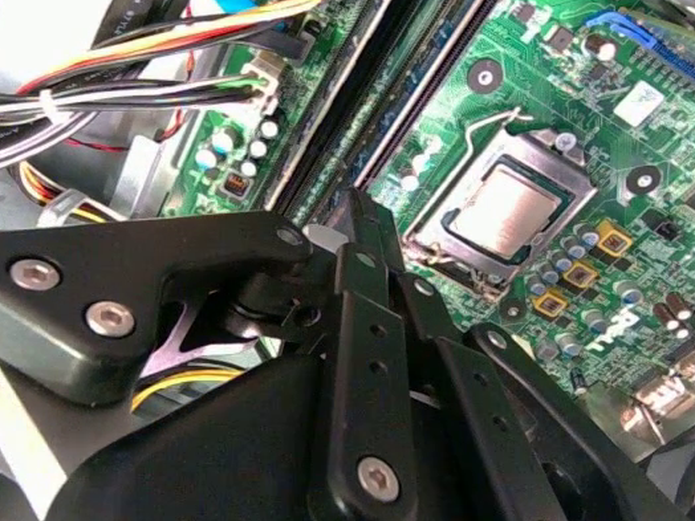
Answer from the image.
Identify whichever of point (109,462) and point (661,483) lies farther from the camera.
point (661,483)
Identify whichever of point (287,256) and point (27,394) lies farther from the camera.
point (287,256)
Identify whichever of point (226,442) and point (681,81) lies farther from the camera.
point (681,81)
